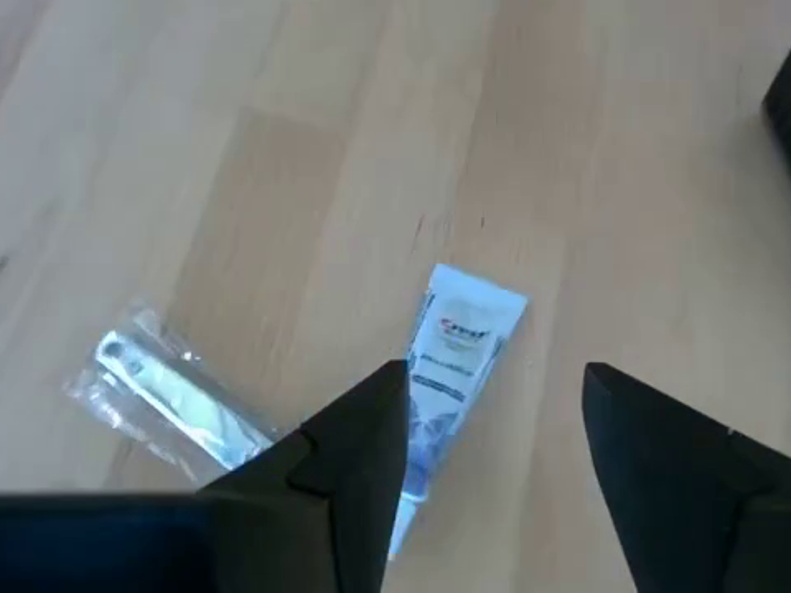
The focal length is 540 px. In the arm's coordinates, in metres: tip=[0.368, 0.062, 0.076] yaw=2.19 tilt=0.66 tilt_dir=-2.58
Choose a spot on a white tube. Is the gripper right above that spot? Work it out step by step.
White tube: at (455, 356)
Going straight down, the gripper lands at: (472, 412)
Gap right in the image ≈ -0.005 m
Gap up in the image ≈ 0.020 m
Image right, in the arm's axes = (cos(yaw), sin(yaw)) = (cos(2.19), sin(2.19)) = (-0.580, 0.814)
Image up, in the arm's axes = (-sin(yaw), cos(yaw)) = (-0.814, -0.580)
Move = gap right · image right + gap up · image up = -0.005 · (-0.580, 0.814) + 0.020 · (-0.814, -0.580) = (-0.013, -0.016) m
Target = tip + move = (0.368, 0.062) + (-0.013, -0.016) = (0.355, 0.046) m
Length of the move = √((-0.013)² + (-0.016)²) = 0.021 m
Lined up (within 0.02 m)? 0.021 ≥ 0.02, so no
